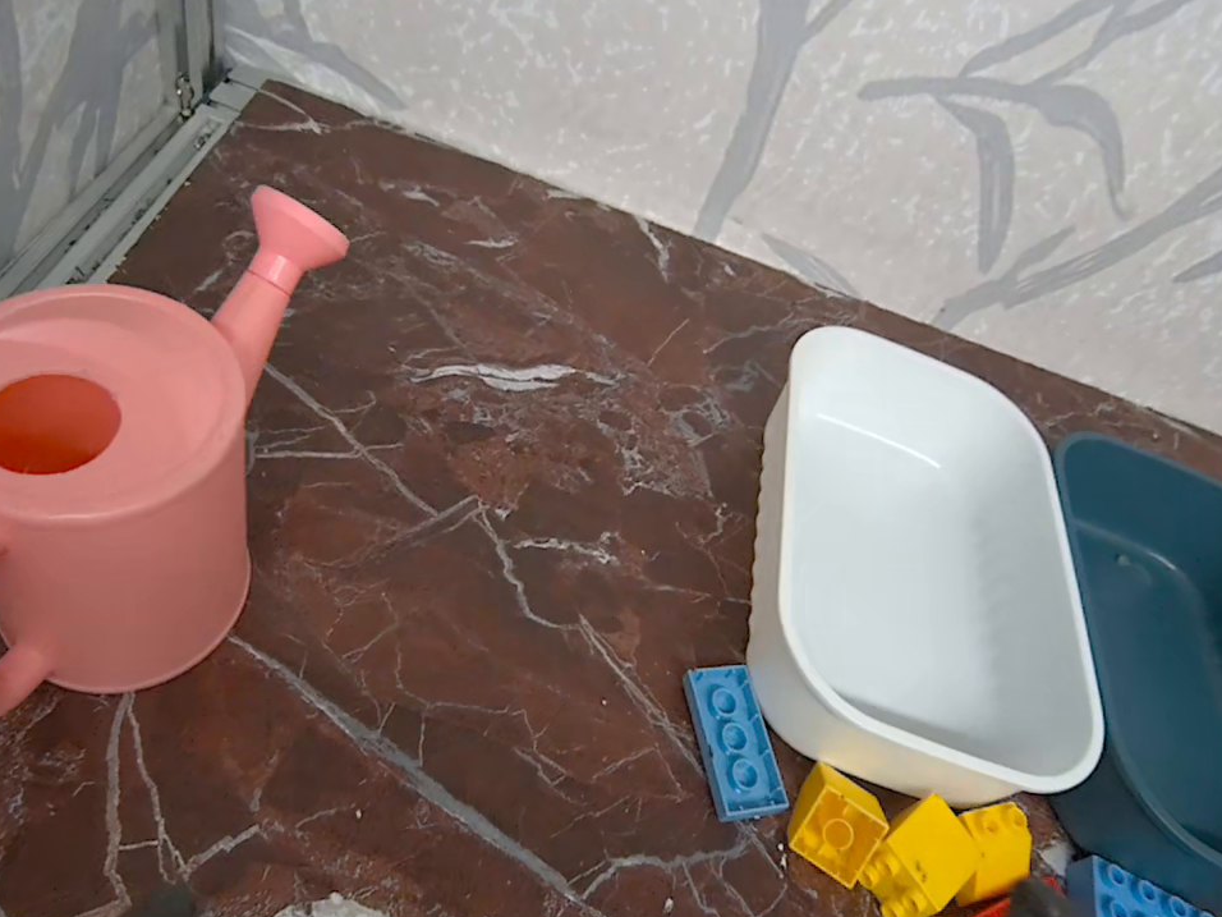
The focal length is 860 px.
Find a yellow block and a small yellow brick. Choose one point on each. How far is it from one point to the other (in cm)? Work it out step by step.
Yellow block: pixel (920, 869), depth ≈ 36.4 cm
Small yellow brick: pixel (835, 825), depth ≈ 37.9 cm
Offset across the image ≈ 3.4 cm
Depth offset = 37.9 - 36.4 = 1.5 cm
Total distance = √(offset across the image² + depth offset²) = √(3.4² + 1.5²) = 3.7 cm
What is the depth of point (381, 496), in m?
0.429
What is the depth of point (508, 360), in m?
0.509
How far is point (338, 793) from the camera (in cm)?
34.3
